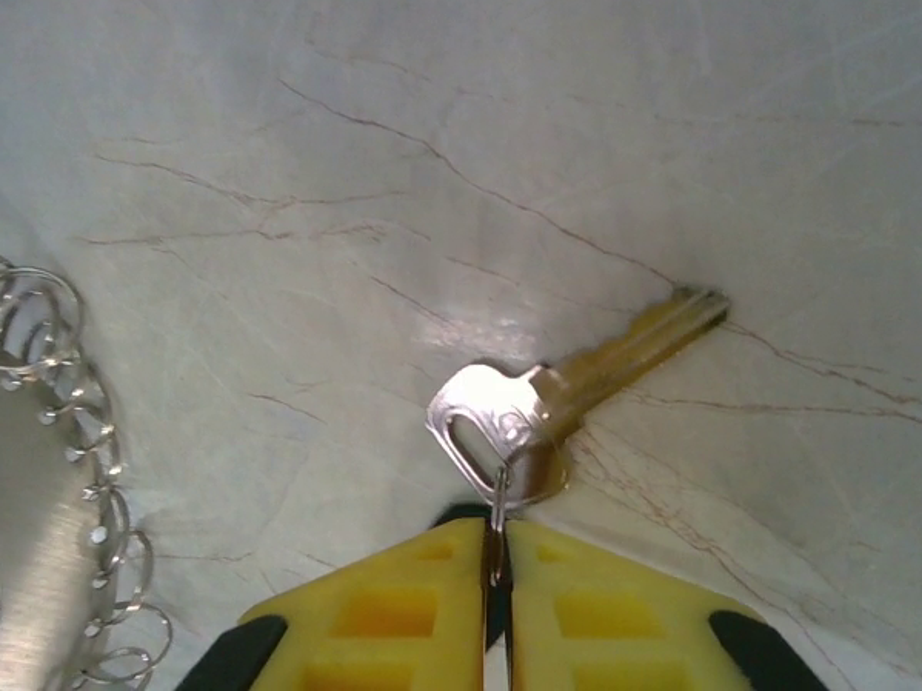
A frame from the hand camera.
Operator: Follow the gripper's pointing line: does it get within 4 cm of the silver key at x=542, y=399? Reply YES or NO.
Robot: YES
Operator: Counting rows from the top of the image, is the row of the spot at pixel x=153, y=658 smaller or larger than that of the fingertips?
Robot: larger
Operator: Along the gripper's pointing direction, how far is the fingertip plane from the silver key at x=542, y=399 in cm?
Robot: roughly 1 cm
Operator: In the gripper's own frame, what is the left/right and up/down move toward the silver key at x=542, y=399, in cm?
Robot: right 1 cm / up 2 cm
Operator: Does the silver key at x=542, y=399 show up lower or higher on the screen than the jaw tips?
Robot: higher
